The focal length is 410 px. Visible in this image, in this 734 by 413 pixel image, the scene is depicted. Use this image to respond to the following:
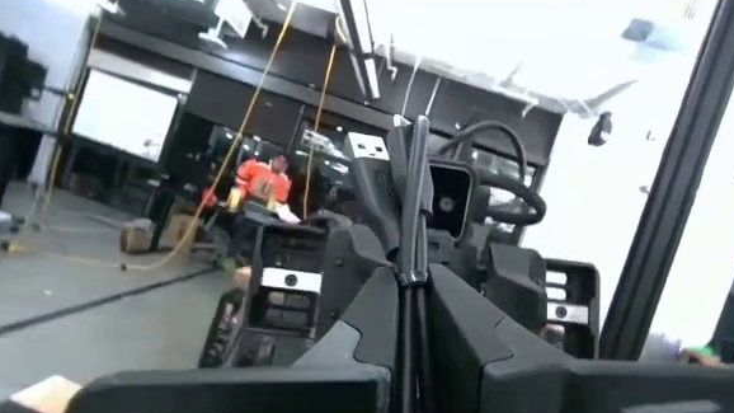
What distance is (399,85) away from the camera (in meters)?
4.509

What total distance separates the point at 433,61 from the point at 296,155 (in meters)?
1.768

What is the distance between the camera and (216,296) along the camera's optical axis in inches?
145.46

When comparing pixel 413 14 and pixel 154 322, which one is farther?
pixel 413 14

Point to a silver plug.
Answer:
(368,146)

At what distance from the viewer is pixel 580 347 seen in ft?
0.715

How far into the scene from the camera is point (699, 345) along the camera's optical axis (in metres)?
3.435

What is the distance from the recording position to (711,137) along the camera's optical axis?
18.37 inches

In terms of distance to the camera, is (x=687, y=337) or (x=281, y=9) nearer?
(x=687, y=337)

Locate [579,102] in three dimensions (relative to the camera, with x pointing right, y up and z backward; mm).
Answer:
(2160, 1057, -4167)

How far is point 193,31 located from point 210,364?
12.772 feet

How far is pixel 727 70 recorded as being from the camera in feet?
1.547

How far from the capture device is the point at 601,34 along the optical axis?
327.8cm

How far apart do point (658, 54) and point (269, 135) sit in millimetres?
3652

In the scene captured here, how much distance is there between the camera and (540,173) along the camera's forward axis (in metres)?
4.398

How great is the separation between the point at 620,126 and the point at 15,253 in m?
5.292

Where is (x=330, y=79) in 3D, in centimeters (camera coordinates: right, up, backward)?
(-40.0, 139.7, -455.7)

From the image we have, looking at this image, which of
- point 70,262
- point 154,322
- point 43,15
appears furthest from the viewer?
point 43,15
